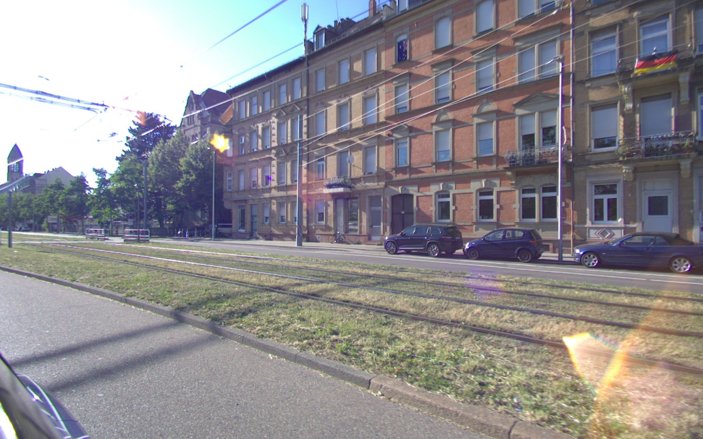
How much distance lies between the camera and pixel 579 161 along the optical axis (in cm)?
1911

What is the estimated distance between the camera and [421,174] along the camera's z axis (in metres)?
25.3

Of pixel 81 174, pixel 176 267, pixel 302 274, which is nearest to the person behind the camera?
pixel 302 274

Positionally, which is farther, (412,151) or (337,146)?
(337,146)

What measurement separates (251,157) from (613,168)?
102 ft

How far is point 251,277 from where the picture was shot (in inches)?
387

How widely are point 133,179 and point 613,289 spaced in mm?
53611

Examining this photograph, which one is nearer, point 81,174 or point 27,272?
point 27,272

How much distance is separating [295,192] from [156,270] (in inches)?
887

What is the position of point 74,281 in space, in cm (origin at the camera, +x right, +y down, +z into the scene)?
(-692, 151, 932)

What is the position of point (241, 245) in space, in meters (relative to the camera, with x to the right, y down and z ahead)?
(-9.48, 2.20, 32.24)

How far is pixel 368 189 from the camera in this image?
92.1ft

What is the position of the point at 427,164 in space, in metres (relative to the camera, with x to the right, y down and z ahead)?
(5.07, -3.55, 24.95)

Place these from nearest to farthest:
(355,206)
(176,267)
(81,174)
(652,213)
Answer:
(176,267) → (652,213) → (355,206) → (81,174)

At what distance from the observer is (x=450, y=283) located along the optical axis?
346 inches

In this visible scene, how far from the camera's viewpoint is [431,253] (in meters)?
19.6

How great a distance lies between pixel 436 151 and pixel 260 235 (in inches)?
801

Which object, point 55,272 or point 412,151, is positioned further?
point 412,151

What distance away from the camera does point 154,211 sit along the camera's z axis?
207ft

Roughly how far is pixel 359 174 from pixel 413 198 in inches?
208

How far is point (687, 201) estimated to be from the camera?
16402mm

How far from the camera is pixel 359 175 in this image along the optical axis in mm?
28881

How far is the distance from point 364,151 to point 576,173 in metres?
14.5
